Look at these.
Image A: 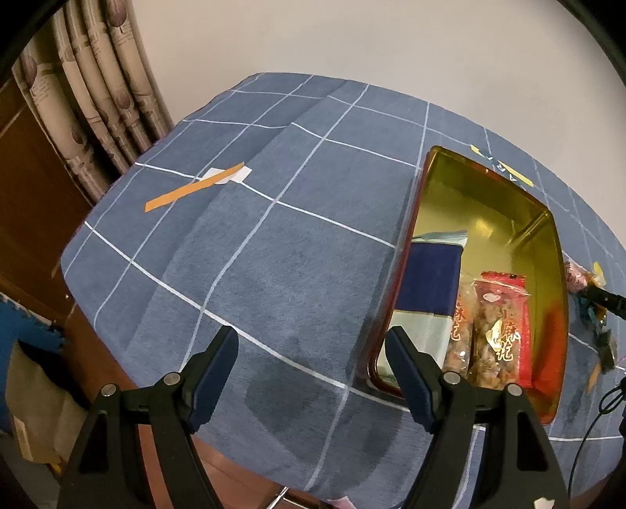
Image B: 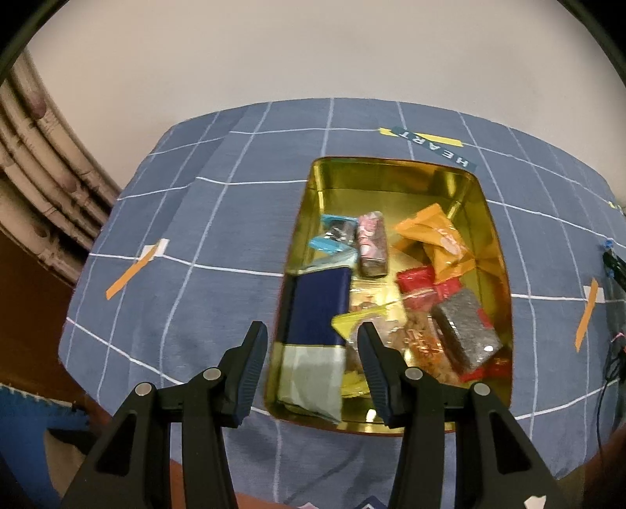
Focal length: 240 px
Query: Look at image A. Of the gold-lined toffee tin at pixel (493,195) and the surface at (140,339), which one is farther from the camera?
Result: The gold-lined toffee tin at pixel (493,195).
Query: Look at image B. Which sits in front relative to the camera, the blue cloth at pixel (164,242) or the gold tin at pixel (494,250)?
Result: The gold tin.
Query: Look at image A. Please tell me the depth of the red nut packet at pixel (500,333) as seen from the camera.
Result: 13.3 cm.
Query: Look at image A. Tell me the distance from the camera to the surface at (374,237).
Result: 21.0 cm.
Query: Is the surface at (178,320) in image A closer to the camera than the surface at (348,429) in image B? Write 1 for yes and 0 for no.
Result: 0
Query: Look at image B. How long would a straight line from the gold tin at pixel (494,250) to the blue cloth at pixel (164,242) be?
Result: 34.6 cm.
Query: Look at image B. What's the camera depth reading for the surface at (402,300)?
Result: 17.0 cm.
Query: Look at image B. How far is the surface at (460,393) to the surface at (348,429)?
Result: 8.4 cm.
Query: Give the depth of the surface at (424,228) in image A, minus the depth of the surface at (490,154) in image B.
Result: -6.3 cm.
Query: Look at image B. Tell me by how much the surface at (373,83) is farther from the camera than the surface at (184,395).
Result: 27.0 cm.
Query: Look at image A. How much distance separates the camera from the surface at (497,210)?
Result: 22.4 cm.
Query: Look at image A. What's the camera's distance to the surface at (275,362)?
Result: 16.0 cm.
